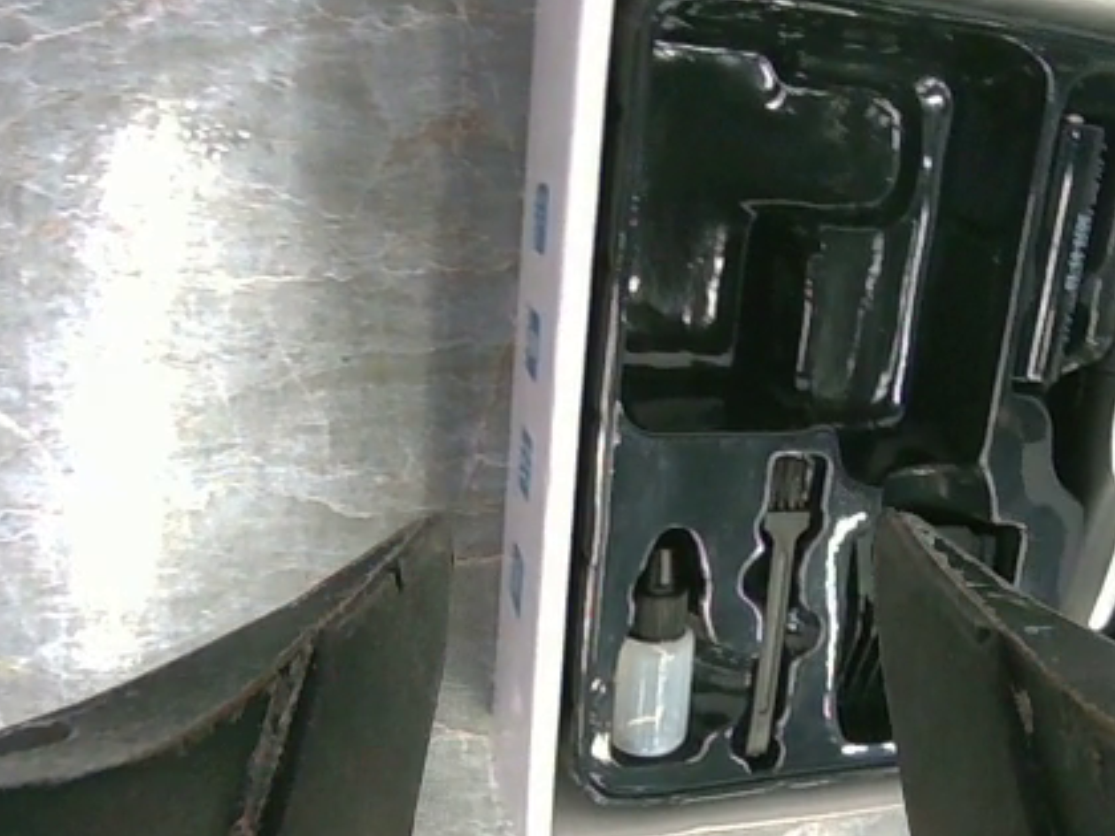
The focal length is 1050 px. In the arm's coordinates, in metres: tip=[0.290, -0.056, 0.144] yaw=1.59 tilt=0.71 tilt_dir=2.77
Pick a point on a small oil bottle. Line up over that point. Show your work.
Small oil bottle: at (654, 659)
Where the gripper would land: (554, 419)
Offset right in the picture ~ 0.024 m
Offset up in the picture ~ -0.062 m
Picture right, in the arm's axes = (cos(yaw), sin(yaw)) = (cos(1.59), sin(1.59)) = (-0.019, 1.000)
Picture up, in the arm's axes = (-sin(yaw), cos(yaw)) = (-1.000, -0.019)
Move = offset right * picture right + offset up * picture up = 0.024 * (-0.019, 1.000) + (-0.062) * (-1.000, -0.019) = (0.062, 0.025) m
Target = tip + move = (0.290, -0.056) + (0.062, 0.025) = (0.352, -0.031) m
Distance to move = sqrt(0.062**2 + 0.025**2) = 0.067 m
Lined up already (within 0.02 m)? 0.067 >= 0.02, so no
